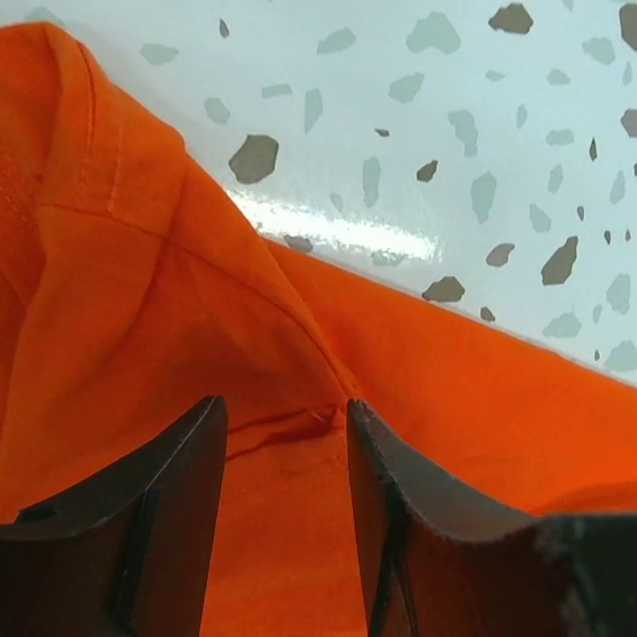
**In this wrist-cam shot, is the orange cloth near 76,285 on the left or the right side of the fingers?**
Easy: left.

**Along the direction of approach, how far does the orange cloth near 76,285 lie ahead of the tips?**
0.020 m ahead.

